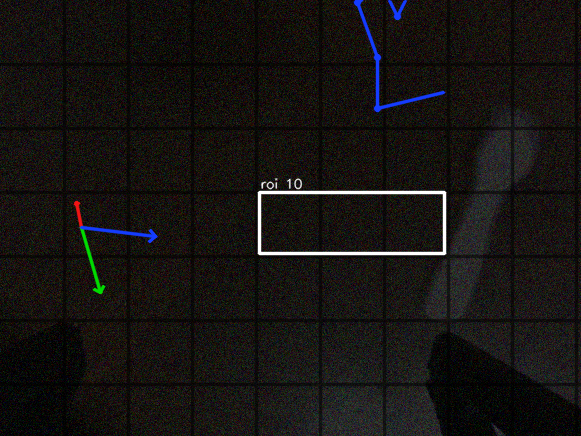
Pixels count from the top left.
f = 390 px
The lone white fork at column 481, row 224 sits 9.7 in from the gripper's fingertips.
